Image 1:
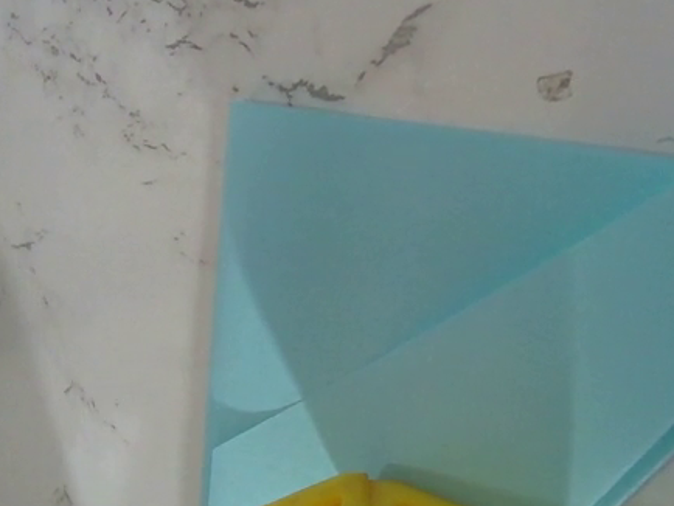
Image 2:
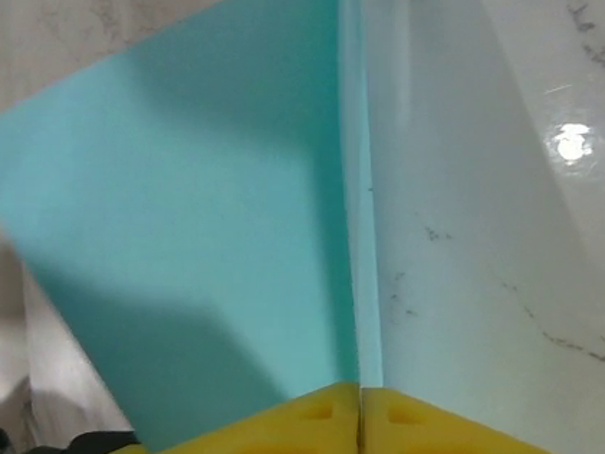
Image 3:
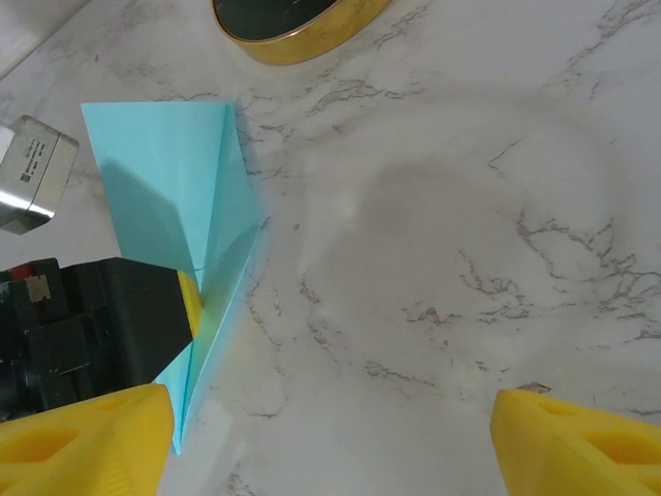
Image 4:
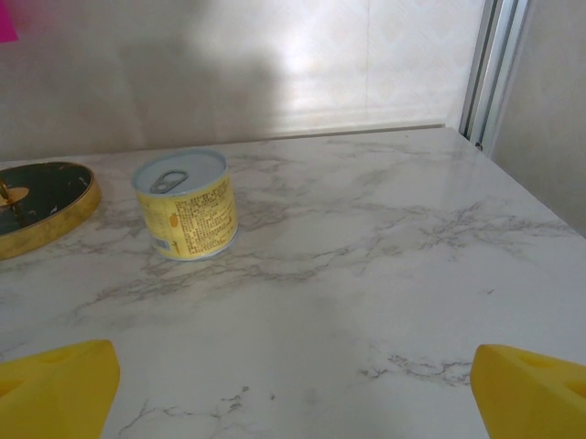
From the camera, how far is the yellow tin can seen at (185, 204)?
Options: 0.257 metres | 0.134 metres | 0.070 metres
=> 0.257 metres
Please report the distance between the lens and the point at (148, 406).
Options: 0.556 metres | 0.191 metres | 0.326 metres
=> 0.191 metres
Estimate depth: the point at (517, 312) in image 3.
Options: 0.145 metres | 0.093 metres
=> 0.145 metres
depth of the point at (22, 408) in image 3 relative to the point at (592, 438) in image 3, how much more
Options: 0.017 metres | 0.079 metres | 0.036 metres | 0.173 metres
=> 0.079 metres
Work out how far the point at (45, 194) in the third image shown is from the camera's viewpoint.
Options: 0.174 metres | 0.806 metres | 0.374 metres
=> 0.174 metres
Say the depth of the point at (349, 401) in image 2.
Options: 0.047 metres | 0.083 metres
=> 0.083 metres
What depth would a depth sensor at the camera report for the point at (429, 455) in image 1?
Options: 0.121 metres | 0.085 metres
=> 0.085 metres
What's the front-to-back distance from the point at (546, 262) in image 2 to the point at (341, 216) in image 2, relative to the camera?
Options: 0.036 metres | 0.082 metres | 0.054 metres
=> 0.036 metres
